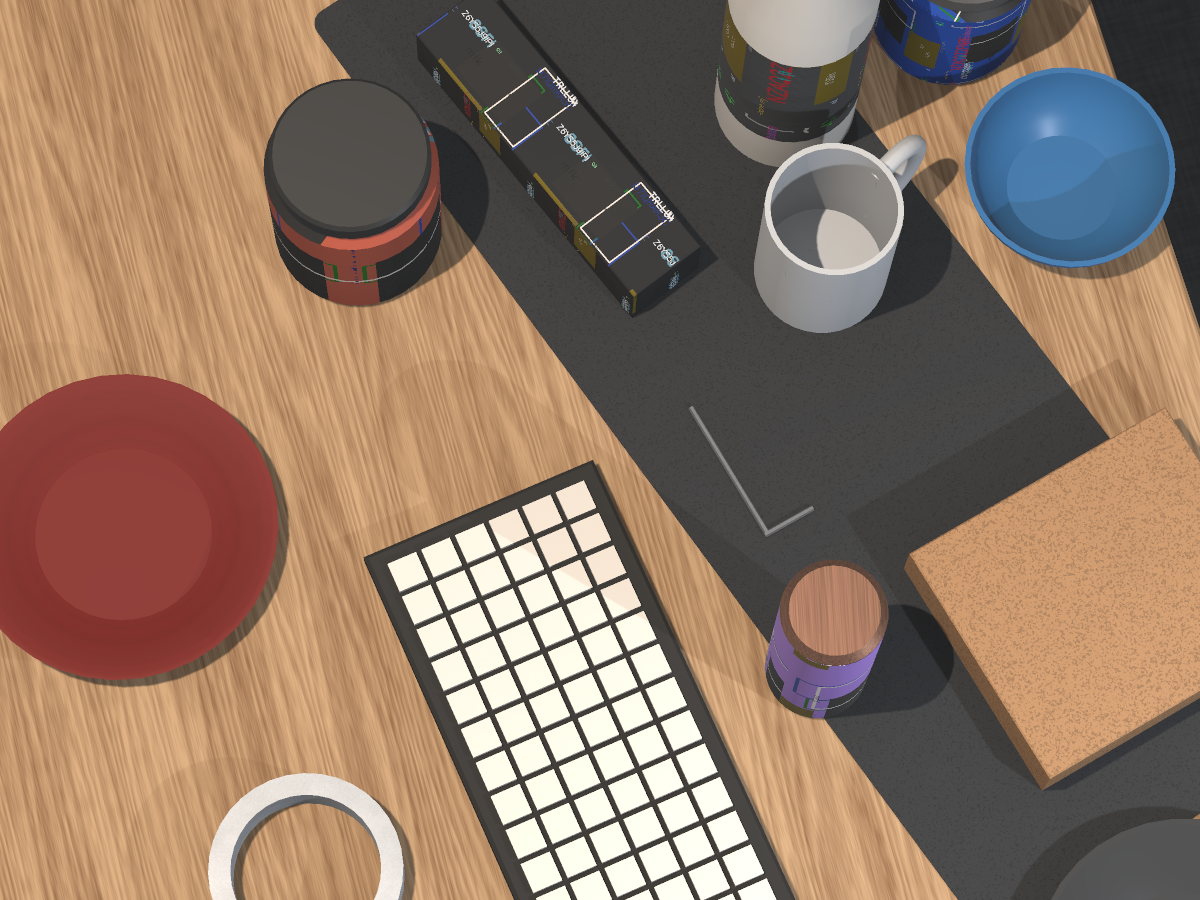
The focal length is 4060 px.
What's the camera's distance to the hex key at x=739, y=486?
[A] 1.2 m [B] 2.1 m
B
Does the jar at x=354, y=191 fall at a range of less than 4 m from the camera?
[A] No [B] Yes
B
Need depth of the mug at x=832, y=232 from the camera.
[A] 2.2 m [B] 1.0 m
A
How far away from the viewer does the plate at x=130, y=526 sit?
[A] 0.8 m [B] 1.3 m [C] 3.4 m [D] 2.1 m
D
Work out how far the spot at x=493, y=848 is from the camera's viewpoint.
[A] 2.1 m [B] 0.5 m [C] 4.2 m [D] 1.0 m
A
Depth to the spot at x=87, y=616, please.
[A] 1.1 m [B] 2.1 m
B
